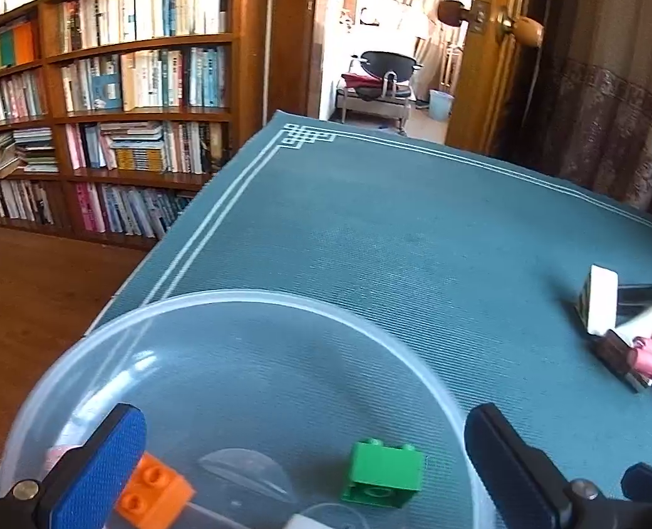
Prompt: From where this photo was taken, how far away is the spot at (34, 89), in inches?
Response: I'd say 43.5 inches.

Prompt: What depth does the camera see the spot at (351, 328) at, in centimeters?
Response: Somewhere near 20.3 centimeters.

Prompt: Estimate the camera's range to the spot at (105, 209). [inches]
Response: Approximately 54.6 inches.

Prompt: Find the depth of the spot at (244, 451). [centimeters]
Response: About 17.1 centimeters.

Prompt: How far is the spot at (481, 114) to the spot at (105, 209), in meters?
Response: approx 1.410 meters

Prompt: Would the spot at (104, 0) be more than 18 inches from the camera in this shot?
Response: yes

